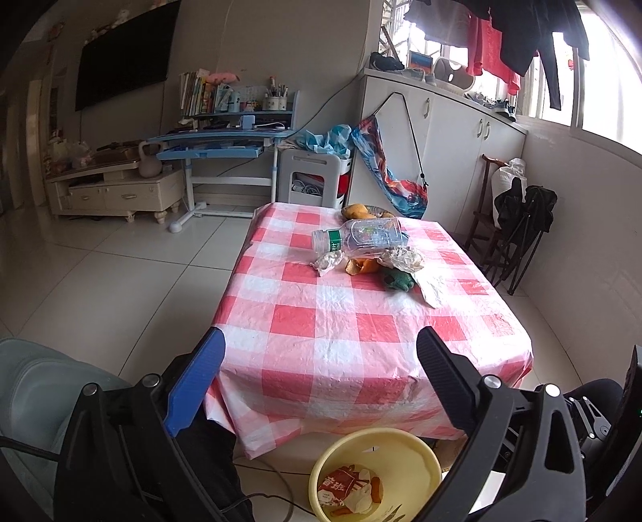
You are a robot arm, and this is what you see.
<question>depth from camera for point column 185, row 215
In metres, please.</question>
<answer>Around 1.427 metres.</answer>
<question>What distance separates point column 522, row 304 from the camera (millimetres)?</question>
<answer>That's 1074 millimetres.</answer>
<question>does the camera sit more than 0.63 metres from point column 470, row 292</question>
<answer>no</answer>
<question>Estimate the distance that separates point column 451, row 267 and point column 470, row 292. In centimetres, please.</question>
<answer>Close to 8.6 centimetres.</answer>
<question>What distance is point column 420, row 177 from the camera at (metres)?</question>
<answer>Its depth is about 1.324 metres.</answer>
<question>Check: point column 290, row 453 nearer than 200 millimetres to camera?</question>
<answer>no</answer>
